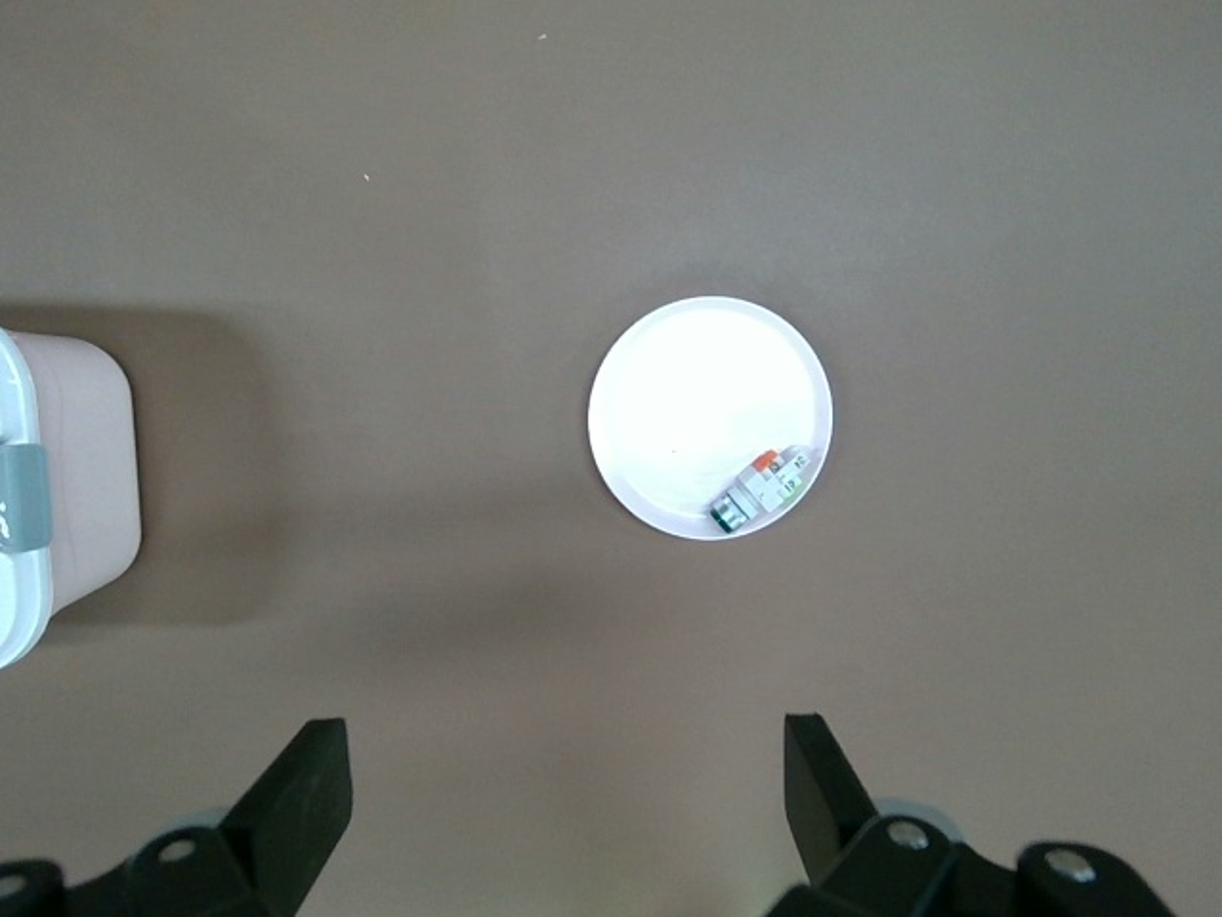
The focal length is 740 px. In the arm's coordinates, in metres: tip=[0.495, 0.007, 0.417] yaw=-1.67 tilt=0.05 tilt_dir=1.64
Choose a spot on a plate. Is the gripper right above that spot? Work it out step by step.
Plate: at (688, 394)
Where the gripper would land: (622, 471)
Error right in the image ≈ 0.051 m
Error up in the image ≈ 0.059 m
Image right, in the arm's axes = (cos(yaw), sin(yaw)) = (cos(-1.67), sin(-1.67)) = (-0.099, -0.995)
Image up, in the arm's axes = (-sin(yaw), cos(yaw)) = (0.995, -0.099)
Move = error right × image right + error up × image up = 0.051 × (-0.099, -0.995) + 0.059 × (0.995, -0.099) = (0.054, -0.057) m
New position = tip + move = (0.495, 0.007) + (0.054, -0.057) = (0.549, -0.050) m
Distance to move = √(0.054² + (-0.057)²) = 0.079 m
Lined up (within 0.02 m)? 0.079 ≥ 0.02, so no
